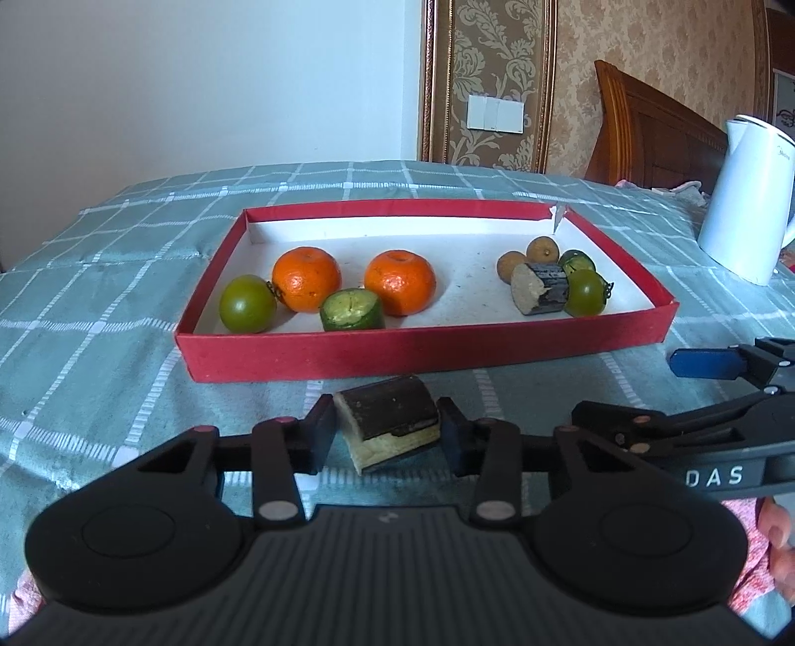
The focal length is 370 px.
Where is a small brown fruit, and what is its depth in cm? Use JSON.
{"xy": [503, 265], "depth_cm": 26.5}
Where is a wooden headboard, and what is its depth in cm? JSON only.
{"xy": [652, 140], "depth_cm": 94.4}
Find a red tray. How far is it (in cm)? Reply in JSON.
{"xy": [473, 326], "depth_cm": 17.3}
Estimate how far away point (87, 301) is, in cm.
23.9
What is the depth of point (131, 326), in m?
0.216
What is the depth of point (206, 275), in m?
0.212
